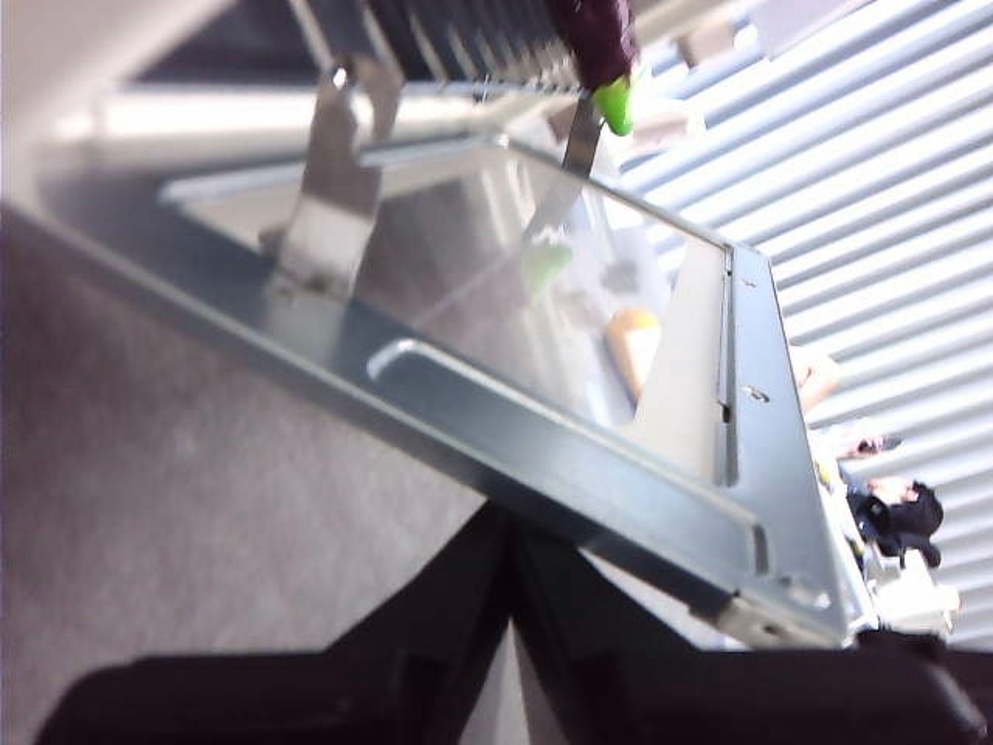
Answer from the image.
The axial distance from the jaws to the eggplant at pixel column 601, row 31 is 21.6 centimetres.
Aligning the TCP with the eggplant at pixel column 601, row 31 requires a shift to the right.
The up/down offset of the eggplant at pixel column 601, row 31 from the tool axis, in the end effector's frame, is 10.1 centimetres up.
